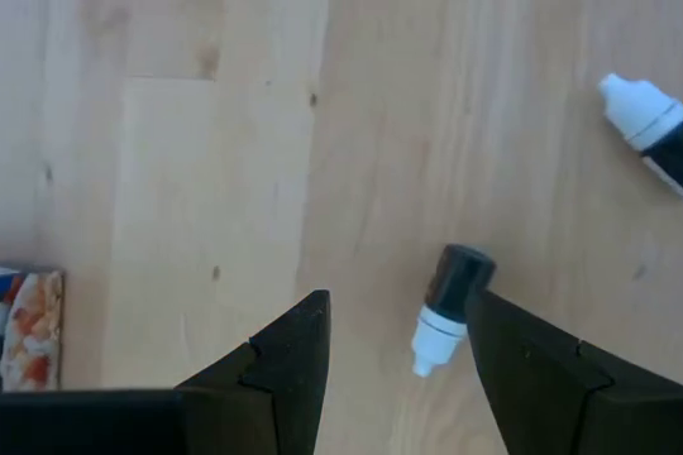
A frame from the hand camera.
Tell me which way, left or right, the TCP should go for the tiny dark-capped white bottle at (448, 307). right
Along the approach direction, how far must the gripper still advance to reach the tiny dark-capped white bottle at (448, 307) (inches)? 1.1 in
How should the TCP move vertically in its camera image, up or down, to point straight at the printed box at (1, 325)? down
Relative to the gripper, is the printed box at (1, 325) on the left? yes
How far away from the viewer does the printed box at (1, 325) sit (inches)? 6.6 in
